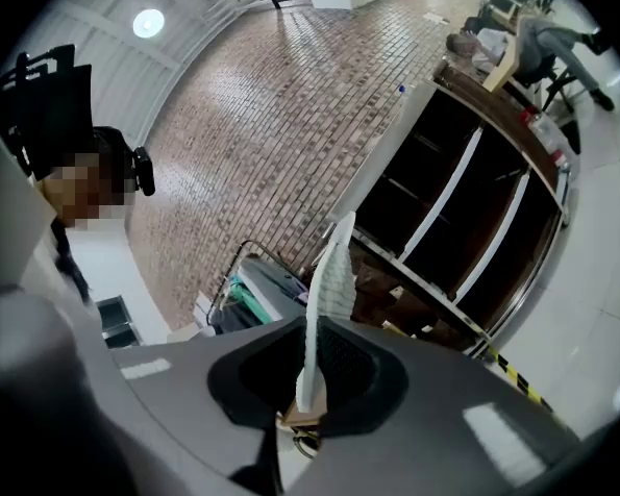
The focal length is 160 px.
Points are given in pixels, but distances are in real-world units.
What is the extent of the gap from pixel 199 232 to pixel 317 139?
155.3 centimetres

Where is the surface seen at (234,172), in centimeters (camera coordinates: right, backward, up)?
(-71.8, -133.3, 70.9)

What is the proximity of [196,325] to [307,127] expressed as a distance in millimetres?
2683

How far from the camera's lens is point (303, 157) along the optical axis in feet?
3.570

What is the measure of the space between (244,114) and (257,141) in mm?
460

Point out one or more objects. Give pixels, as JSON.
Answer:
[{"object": "shelf", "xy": [453, 220]}, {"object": "slipper", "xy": [332, 282]}]

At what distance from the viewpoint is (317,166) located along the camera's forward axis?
105.8cm

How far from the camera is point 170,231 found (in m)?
1.866

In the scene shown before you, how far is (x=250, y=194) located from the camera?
1.283 meters

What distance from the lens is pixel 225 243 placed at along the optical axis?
143.7 centimetres

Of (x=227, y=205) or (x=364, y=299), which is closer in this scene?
(x=364, y=299)

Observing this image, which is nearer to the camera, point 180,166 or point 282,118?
point 282,118

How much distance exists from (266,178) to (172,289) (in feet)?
7.542

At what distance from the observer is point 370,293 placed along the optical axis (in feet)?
1.819

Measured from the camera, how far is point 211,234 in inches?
59.38

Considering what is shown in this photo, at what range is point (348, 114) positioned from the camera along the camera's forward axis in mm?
933

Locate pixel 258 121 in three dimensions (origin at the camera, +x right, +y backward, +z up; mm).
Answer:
(-493, -1200, 1182)

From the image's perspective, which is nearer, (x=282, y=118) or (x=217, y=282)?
(x=282, y=118)
